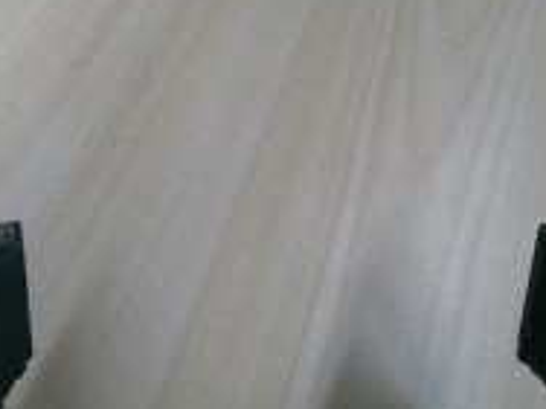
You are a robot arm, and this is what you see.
**Question:** farther from camera: the point at (419,56) or the point at (373,256)?
**Answer:** the point at (419,56)

**Question:** In this picture, how far from the camera is the point at (425,404)?
**Answer:** 12.2 cm

**Question:** depth from camera for the point at (373,102)
**Answer:** 15.4 cm

**Question:** Compute the depth of the point at (498,15) in camera coordinates.
**Answer:** 17.8 cm

